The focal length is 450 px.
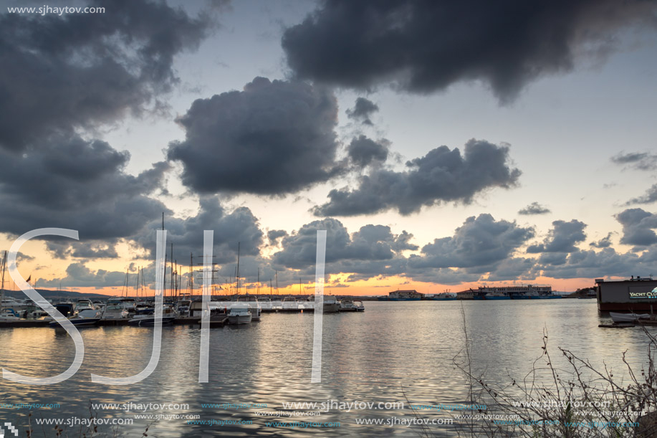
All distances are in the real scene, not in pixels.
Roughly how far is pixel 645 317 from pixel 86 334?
270ft

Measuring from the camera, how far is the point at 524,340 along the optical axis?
2047 inches

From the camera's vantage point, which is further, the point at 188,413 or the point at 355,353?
the point at 355,353

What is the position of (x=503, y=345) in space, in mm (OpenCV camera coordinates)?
(17860, 12956, 45781)

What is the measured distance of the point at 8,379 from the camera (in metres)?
27.2

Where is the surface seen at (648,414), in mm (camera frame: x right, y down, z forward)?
(5827, 3567, 8172)

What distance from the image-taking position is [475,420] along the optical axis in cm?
1669

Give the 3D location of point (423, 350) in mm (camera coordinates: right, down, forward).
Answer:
(9075, 12581, 43000)

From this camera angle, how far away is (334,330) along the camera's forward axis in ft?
238

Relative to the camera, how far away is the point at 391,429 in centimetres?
1653

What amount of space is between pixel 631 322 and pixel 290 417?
6863 centimetres

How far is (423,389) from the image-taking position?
23.6 m

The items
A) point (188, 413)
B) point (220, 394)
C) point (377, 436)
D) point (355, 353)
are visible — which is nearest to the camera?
point (377, 436)

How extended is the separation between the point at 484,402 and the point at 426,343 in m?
31.1

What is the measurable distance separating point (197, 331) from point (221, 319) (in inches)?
438

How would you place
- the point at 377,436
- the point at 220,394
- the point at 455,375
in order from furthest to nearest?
1. the point at 455,375
2. the point at 220,394
3. the point at 377,436

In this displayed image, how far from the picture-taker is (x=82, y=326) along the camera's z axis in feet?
262

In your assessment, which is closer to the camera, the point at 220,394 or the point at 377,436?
the point at 377,436

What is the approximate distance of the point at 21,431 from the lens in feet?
53.1

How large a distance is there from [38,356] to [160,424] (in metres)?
29.1

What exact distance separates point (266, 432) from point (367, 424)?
3.86 m

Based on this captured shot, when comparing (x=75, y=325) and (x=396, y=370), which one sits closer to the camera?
(x=396, y=370)

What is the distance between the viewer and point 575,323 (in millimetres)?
79312
